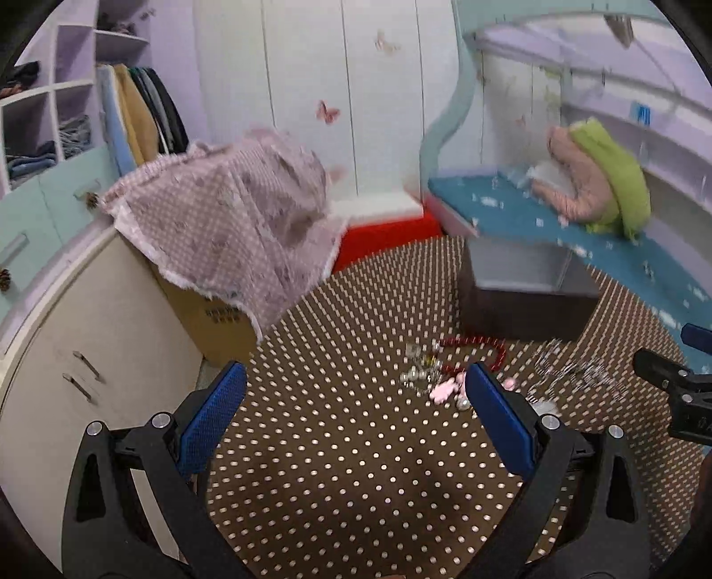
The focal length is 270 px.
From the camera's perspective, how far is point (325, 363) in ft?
0.82

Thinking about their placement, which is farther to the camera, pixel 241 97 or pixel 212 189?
pixel 241 97

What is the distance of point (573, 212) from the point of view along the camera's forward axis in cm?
96.2

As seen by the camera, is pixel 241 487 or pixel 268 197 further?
pixel 268 197

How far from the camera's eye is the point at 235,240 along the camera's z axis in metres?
0.71

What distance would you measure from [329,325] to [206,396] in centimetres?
21.2

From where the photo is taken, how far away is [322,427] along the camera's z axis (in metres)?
0.20

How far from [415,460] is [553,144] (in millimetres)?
1591

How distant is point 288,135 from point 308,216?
0.38m

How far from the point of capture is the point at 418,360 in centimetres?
24.2

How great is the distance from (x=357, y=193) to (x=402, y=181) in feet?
0.88

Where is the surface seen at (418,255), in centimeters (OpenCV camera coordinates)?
(8.7, -4.5, 37.8)

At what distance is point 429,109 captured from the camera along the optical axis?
1.22 m

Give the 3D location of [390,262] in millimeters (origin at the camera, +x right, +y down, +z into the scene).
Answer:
(46, -33, 370)

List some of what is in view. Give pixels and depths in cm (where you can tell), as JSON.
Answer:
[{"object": "cream cabinet", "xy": [80, 364]}, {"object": "red bead bracelet", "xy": [479, 351]}, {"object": "silver chain", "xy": [574, 369]}, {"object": "grey open box", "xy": [525, 293], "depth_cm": 20.3}, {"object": "round brown polka-dot table", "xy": [337, 467], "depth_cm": 17.0}]

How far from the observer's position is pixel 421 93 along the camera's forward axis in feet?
3.82

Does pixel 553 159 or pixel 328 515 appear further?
pixel 553 159

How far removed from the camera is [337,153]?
4.334 ft
